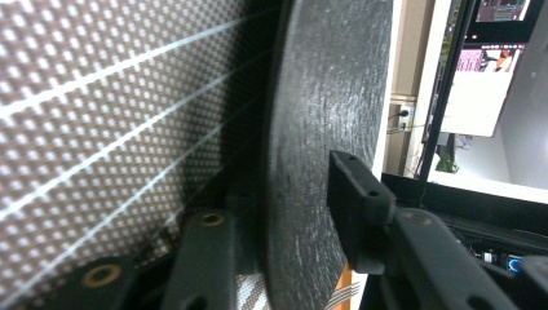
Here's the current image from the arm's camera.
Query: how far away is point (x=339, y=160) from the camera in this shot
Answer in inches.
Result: Looks like 3.6 in.
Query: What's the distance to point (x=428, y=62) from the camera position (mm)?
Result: 1460 mm.
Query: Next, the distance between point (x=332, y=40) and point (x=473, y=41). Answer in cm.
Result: approx 201.3 cm
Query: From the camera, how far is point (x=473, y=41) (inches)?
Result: The camera is 64.7 in from point (x=473, y=41).
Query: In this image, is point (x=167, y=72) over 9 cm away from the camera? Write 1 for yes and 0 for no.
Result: 0
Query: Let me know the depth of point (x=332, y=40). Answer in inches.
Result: That's 4.7 in.
